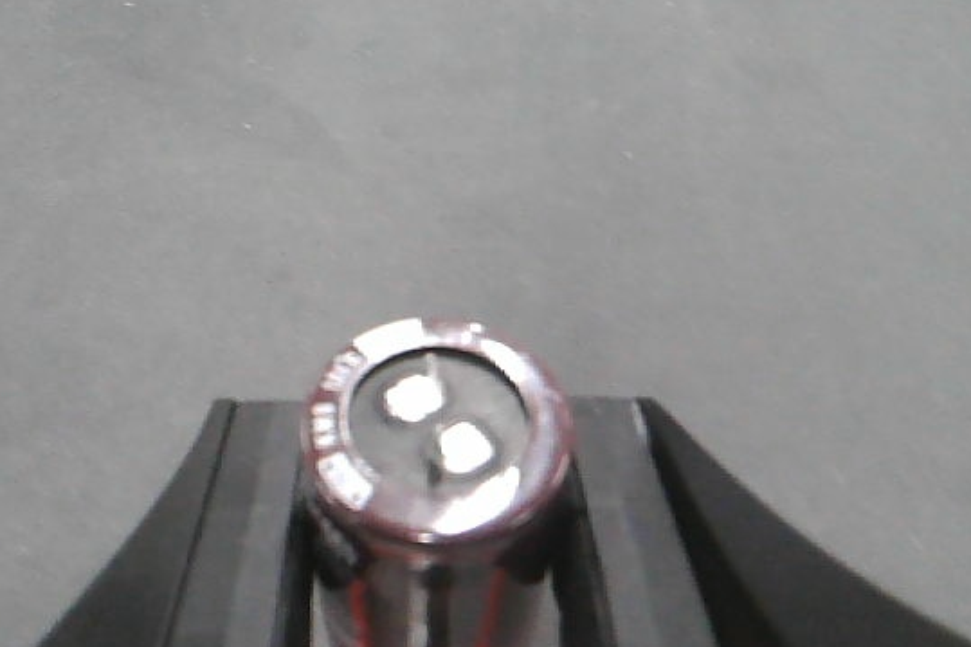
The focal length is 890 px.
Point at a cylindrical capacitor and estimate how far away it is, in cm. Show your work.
Position in the image: (438, 431)
Edge pixels: (310, 501), (555, 501)
Size in the image = 555 - 310 = 245 px
True size ≈ 2.6 cm
Distance from the camera = focal length × true size / size in the image = 890 × 2.6 / 245 = 9.4 cm
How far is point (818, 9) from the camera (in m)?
0.724
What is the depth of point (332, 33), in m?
0.691
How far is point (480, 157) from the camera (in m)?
0.611
